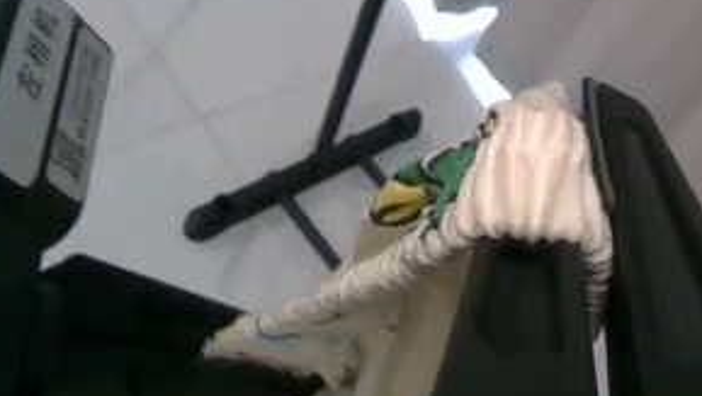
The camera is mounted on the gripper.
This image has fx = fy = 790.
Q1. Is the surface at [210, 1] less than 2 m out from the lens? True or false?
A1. True.

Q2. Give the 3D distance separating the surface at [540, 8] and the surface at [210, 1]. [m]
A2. 0.53

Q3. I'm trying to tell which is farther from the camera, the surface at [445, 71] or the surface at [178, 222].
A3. surface at [445, 71]

